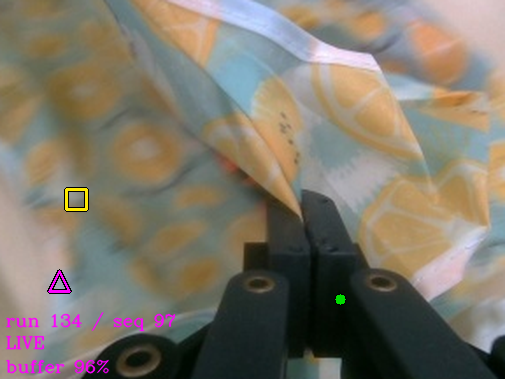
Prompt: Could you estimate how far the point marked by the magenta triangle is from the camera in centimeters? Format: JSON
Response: {"result_cm": 20.9}

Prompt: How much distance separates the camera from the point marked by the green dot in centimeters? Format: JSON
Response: {"result_cm": 7.6}

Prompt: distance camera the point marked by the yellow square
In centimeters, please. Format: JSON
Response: {"result_cm": 23.4}

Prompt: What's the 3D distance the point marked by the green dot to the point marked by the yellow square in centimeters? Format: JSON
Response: {"result_cm": 20.2}

